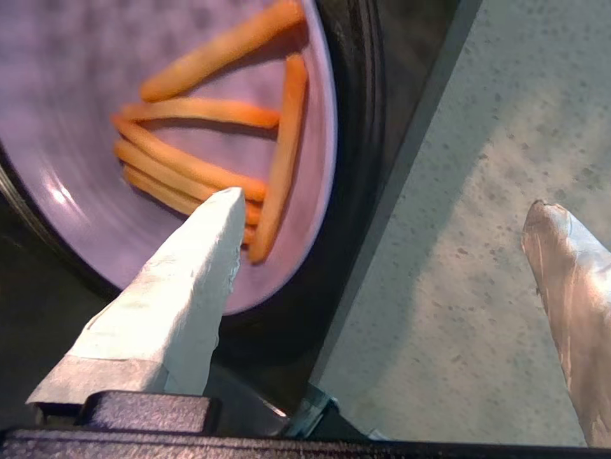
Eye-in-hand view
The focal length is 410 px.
measured depth of the lavender plate located at x=84, y=95 (millimeters):
223
farther from camera (the spot at x=436, y=424 vs the dark turntable located at x=361, y=127):
spot at x=436, y=424
true distance the spot at x=436, y=424 to the dark turntable located at x=361, y=127 (millimeters):
217
the speckled counter located at x=541, y=95–the lavender plate located at x=84, y=95 distance (millimeters):
226
lens-to-spot at x=487, y=347 distance (millimeters):
234
dist the spot at x=438, y=312 to the spot at x=487, y=347 (millimeters):
35
closer to camera (the speckled counter located at x=541, y=95 vs the spot at x=466, y=160):
speckled counter located at x=541, y=95
the spot at x=457, y=359 camera depth (millimeters):
247
